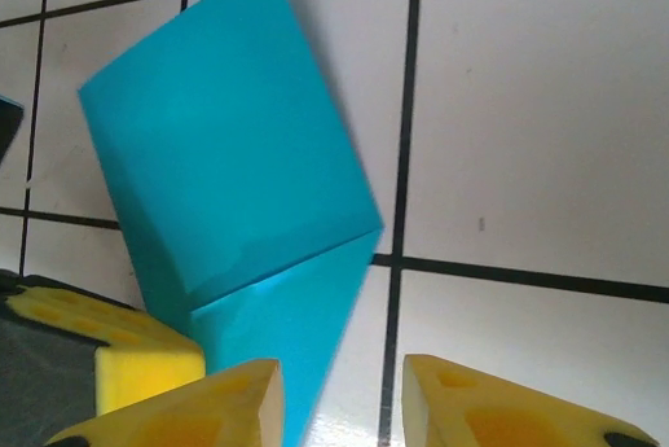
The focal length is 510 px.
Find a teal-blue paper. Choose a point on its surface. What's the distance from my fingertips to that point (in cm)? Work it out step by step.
Where the fingertips would meet: at (340, 383), depth ≈ 9.3 cm
Teal-blue paper: at (245, 205), depth ≈ 18.0 cm
Forward = object depth − fingertip depth = 18.0 − 9.3 = 8.7 cm
Right of the fingertips ≈ -3.2 cm
Down from the fingertips ≈ -3.1 cm
Distance = √(forward² + right² + down²) = √(8.7² + (-3.2)² + (-3.1)²) = 9.8 cm
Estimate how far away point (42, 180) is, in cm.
25.0
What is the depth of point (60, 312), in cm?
15.6
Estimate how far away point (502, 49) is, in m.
0.144
